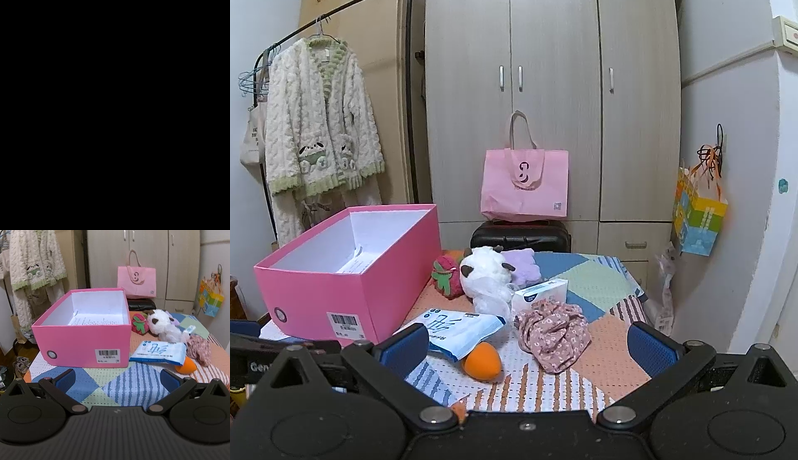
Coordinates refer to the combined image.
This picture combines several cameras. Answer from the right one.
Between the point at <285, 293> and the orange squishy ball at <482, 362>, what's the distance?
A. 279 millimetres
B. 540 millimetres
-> A
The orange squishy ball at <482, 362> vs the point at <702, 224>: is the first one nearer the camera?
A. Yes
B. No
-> A
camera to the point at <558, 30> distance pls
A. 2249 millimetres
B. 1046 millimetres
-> B
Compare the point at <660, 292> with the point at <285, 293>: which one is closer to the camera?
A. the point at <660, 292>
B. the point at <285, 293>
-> B
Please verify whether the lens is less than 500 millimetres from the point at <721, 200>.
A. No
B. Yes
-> A
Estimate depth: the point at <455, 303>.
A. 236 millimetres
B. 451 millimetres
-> B
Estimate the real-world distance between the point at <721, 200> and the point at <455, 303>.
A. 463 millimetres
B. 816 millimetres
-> B
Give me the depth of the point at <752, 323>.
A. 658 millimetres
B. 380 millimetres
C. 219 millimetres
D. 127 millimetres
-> A
